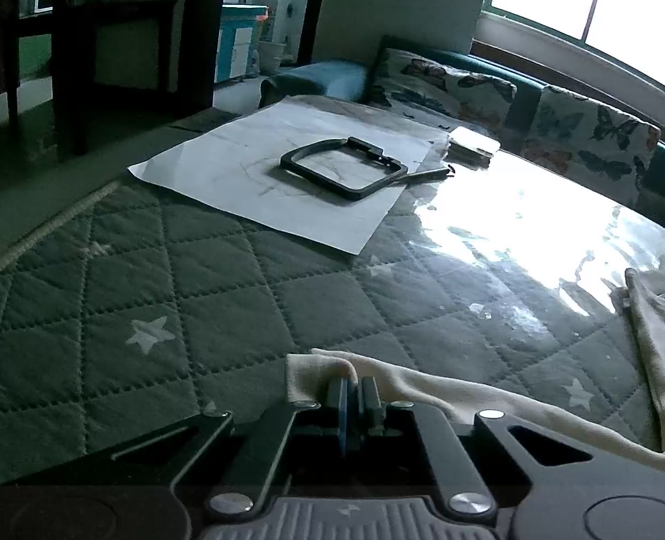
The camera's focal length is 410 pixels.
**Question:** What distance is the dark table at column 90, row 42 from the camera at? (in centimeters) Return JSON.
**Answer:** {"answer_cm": 213.7}

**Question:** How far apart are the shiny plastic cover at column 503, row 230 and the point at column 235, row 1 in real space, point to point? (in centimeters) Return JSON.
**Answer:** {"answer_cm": 406.1}

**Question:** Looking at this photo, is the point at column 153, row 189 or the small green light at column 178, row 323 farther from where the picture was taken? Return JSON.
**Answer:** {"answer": null}

